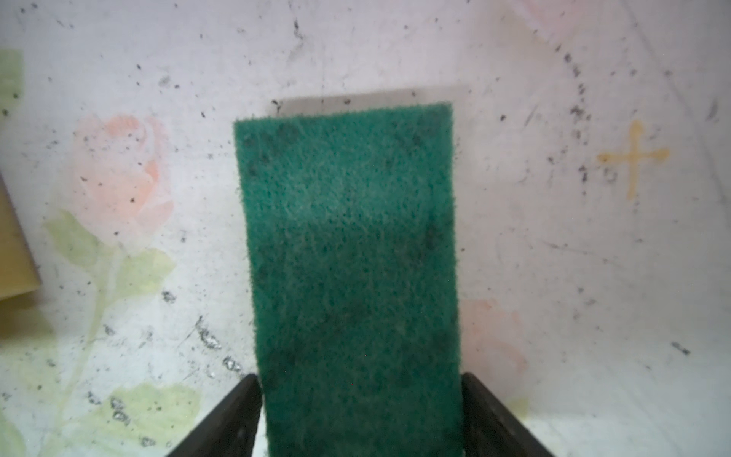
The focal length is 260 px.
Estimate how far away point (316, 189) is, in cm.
7.9
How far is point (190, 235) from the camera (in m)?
0.10
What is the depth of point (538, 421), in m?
0.11
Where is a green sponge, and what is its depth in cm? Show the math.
Location: (346, 179)
Endpoints: (252, 287), (455, 280)
Span in pixels = sqrt((455 - 252)^2 + (287 - 280)^2) = 203 px
True span ≈ 6.5 cm
Depth = focal length * true span / span in pixels = 260 * 6.5 / 203 = 8.3 cm
